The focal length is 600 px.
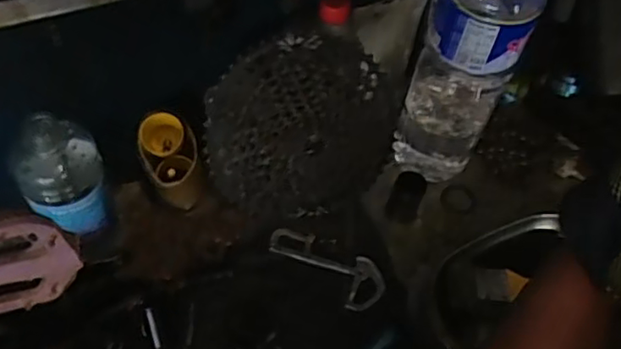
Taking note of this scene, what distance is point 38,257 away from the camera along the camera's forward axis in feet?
1.022

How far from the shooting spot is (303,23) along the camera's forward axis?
60.7 cm

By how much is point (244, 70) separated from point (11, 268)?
0.310 meters

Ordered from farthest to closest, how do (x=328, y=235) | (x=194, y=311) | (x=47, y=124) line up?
1. (x=328, y=235)
2. (x=194, y=311)
3. (x=47, y=124)

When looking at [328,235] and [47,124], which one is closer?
[47,124]

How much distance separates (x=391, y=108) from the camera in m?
0.627

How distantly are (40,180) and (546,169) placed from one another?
1.771ft

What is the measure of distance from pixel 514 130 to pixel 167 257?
43.5 cm

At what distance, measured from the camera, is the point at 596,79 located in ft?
2.284

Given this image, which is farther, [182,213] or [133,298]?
[182,213]

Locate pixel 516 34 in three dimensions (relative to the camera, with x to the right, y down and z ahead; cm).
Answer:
(17.5, -11.9, 51.1)

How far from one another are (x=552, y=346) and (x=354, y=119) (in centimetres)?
29.9

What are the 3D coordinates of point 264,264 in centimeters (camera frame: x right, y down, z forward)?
(-4.6, 9.0, 60.5)

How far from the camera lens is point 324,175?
0.607 metres

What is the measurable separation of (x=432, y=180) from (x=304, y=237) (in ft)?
0.551

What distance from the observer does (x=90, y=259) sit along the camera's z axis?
565 millimetres

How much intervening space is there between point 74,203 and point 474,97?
1.452 feet

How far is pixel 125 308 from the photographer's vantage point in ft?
1.801

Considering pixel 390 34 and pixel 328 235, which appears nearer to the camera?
pixel 328 235

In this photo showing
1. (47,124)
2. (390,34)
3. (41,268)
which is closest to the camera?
(41,268)

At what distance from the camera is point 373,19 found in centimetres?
66.4

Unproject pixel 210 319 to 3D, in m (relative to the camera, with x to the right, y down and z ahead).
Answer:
(-0.094, 0.136, 0.566)

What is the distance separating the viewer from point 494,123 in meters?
0.738
